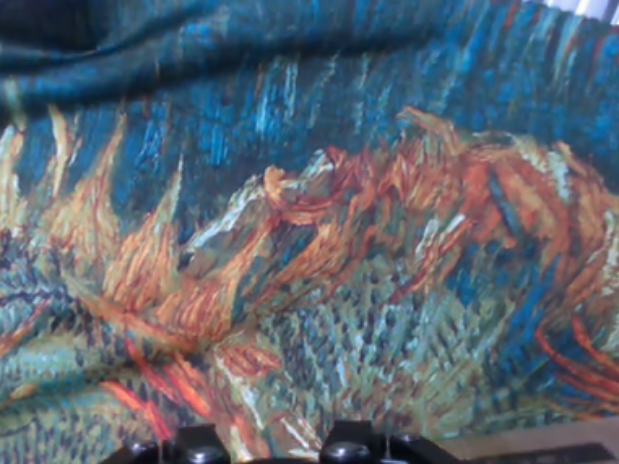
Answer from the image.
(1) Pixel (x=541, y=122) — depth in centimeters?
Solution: 40.9 cm
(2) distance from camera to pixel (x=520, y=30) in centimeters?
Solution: 39.4 cm
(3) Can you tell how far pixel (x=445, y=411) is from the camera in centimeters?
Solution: 42.4 cm
